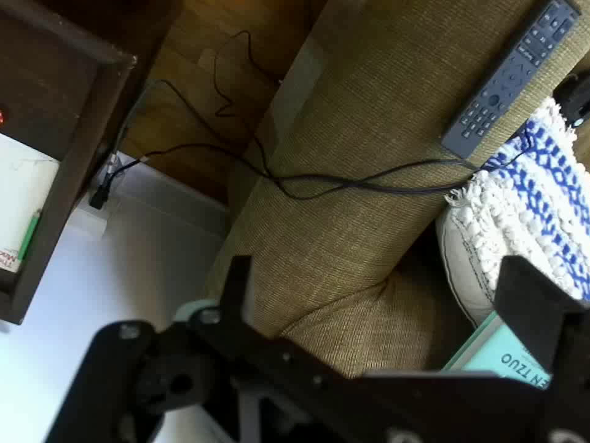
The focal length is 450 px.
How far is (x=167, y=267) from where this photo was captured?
3.133 ft

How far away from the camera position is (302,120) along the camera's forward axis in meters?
0.561

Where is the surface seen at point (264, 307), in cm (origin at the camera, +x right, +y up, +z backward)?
(-4.1, -11.5, -60.3)

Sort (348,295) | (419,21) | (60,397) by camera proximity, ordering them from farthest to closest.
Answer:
(60,397) > (348,295) > (419,21)

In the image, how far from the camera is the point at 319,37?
88.3 centimetres

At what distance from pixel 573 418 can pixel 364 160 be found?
46.2cm

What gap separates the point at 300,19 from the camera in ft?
3.532

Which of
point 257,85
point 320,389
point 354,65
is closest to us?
point 320,389

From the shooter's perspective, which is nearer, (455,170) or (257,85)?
(455,170)

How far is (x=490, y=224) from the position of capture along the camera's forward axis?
545 millimetres

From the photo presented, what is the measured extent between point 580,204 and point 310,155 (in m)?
0.525

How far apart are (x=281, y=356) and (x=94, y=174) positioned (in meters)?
0.879

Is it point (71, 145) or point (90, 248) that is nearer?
point (71, 145)

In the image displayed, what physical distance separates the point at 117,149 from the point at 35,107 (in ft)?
1.917

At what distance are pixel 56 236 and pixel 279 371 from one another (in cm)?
61.1

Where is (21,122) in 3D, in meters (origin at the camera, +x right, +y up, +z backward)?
(-0.322, 0.117, -0.527)

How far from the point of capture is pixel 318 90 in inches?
21.53

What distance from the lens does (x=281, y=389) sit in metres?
0.083

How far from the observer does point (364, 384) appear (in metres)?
0.091

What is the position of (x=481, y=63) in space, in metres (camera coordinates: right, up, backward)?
(0.193, 0.164, -0.472)

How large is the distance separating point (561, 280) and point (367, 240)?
0.886ft

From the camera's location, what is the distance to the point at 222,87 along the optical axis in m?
1.133

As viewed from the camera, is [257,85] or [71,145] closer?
[71,145]
